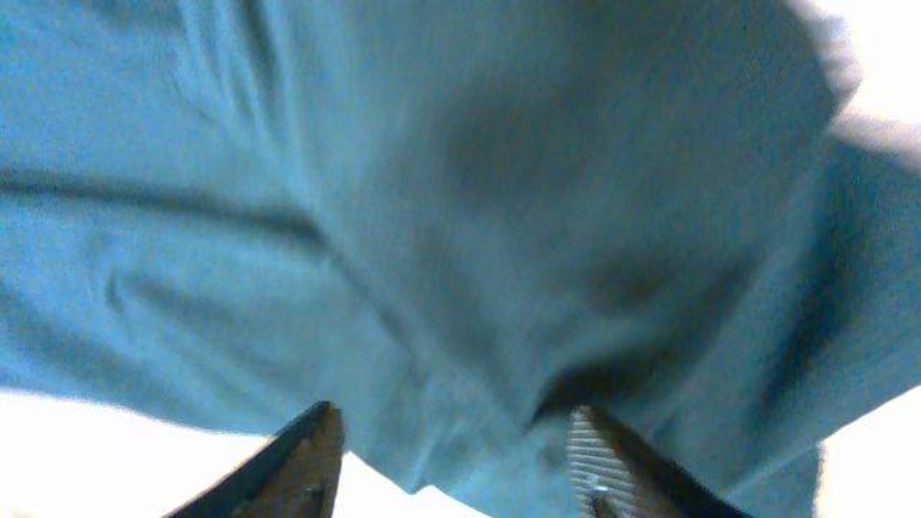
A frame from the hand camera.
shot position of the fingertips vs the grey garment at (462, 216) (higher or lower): lower
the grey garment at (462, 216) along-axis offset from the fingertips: 8.6 centimeters
